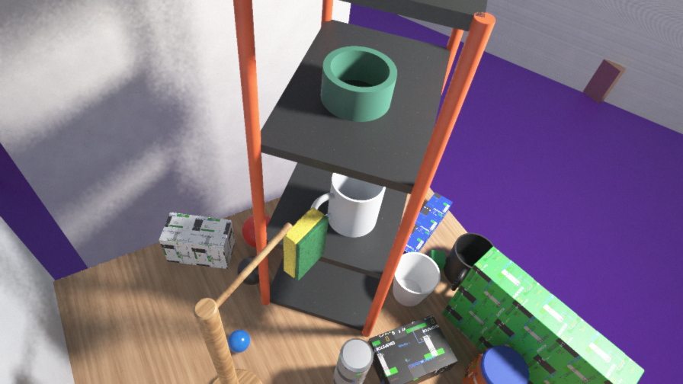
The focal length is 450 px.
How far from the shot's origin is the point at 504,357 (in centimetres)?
75.2

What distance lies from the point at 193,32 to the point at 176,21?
4.5cm

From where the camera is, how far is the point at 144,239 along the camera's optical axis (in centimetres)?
142.4

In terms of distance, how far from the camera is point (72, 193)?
1.153 m

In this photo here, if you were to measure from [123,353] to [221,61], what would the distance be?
677 mm

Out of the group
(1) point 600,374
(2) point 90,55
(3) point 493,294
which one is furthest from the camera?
(2) point 90,55

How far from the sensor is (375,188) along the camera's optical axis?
2.374 ft

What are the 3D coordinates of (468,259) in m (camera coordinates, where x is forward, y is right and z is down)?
(0.986, 0.278, 0.148)

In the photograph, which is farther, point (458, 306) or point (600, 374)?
point (458, 306)

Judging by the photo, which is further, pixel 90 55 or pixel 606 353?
pixel 90 55

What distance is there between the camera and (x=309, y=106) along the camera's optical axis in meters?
0.589

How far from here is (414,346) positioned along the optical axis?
2.648ft

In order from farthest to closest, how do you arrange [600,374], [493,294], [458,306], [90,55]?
[90,55] > [458,306] > [493,294] > [600,374]

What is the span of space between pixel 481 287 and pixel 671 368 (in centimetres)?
167.6

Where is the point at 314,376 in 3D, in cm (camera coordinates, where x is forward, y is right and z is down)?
(80.6, -4.8, 33.0)

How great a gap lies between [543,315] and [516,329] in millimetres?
64

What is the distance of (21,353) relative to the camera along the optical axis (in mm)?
593

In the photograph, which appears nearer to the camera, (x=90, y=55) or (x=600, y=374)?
(x=600, y=374)

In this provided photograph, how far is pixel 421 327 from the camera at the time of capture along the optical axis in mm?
831

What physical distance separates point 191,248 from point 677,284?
2.279 meters

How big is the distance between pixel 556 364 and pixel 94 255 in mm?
1269

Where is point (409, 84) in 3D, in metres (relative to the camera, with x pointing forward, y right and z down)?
(0.639, 0.097, -0.153)

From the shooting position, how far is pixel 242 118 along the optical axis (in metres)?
1.261
